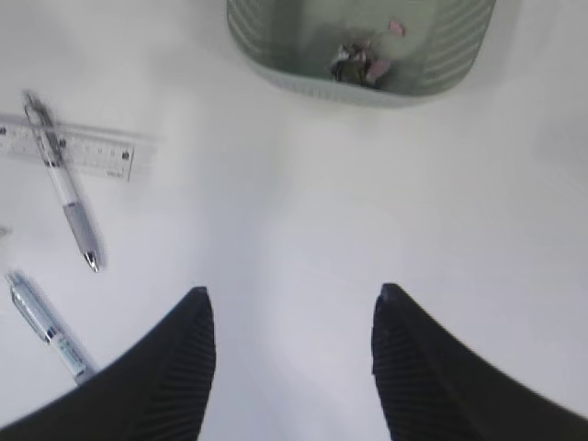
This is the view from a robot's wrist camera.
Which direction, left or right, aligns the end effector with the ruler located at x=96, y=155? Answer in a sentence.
In this image, the ruler located at x=96, y=155 sits on the gripper's left.

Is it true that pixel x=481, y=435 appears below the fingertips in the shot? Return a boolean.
True.

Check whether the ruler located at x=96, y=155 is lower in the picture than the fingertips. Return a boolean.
False.

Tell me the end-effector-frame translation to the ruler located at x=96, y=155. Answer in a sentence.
Go 14.5 centimetres to the left, 3.8 centimetres down and 23.7 centimetres forward.

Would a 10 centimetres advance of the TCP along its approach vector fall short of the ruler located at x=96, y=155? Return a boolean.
true

